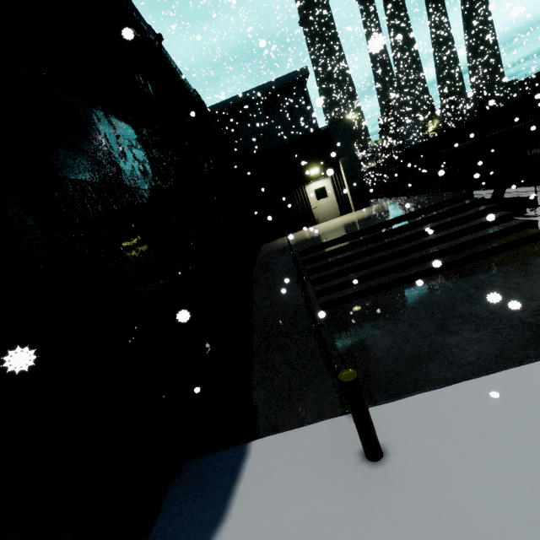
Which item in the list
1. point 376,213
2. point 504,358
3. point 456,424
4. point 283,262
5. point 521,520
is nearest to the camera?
point 521,520

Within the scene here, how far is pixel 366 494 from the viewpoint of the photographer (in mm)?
2930

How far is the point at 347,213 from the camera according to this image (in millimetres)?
16219

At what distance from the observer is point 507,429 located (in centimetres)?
306

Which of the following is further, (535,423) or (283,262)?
(283,262)

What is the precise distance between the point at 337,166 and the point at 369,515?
51.6 ft

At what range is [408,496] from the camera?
2.78m

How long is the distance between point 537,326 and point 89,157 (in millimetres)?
8832

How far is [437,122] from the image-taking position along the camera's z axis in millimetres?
69938

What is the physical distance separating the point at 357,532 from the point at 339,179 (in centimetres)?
1568

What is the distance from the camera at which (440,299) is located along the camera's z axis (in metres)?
6.34

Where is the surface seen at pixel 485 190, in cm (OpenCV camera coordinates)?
(1277, -472, 1599)

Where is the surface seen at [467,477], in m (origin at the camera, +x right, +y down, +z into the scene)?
(2.03, 2.12, 2.77)

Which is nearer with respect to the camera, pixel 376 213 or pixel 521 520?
pixel 521 520

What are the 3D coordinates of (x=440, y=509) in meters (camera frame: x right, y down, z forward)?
(1.63, 2.30, 2.59)

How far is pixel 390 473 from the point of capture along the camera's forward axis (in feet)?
10.0

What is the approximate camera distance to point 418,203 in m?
10.8

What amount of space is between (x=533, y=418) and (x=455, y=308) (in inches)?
119

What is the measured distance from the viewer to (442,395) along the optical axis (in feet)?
12.4

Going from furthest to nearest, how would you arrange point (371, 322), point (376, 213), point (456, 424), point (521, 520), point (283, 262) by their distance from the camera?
point (376, 213) → point (283, 262) → point (371, 322) → point (456, 424) → point (521, 520)

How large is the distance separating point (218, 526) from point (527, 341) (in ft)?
16.8

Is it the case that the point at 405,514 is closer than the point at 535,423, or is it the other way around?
the point at 405,514

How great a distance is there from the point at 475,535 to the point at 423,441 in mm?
941
